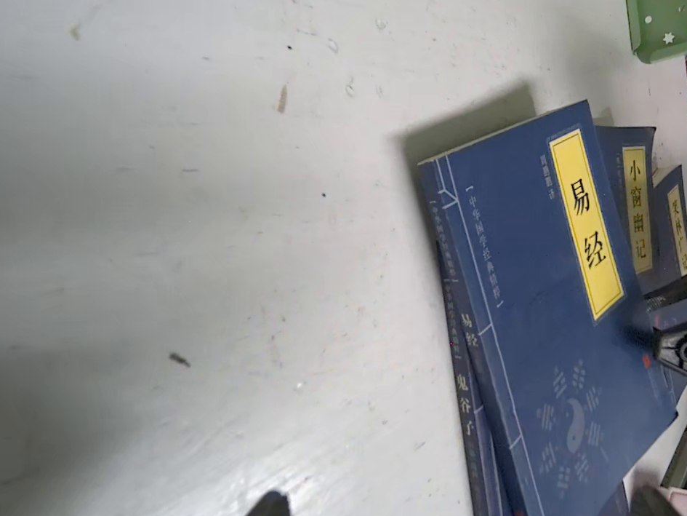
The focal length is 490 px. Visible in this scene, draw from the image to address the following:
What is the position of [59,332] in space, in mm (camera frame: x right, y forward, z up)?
(-55, 116, -14)

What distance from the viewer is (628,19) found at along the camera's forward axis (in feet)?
1.332

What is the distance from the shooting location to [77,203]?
0.118 metres

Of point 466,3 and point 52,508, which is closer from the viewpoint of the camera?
point 52,508

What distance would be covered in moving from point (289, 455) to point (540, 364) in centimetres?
11.9

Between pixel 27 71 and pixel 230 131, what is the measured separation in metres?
0.043

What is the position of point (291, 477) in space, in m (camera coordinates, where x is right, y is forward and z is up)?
(-0.013, 0.150, -0.058)

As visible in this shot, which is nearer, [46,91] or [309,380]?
[46,91]

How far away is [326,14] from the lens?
0.164 metres

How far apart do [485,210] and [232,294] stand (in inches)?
4.08

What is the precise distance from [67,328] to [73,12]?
62 mm

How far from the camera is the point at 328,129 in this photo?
162 mm

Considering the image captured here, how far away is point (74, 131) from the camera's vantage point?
118mm

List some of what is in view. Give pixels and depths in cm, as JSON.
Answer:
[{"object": "top navy book", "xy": [547, 322], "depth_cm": 21.4}]

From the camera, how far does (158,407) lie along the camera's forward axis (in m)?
0.128

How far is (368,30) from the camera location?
17.6cm

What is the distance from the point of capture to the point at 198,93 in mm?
135

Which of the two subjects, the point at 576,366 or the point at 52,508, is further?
the point at 576,366
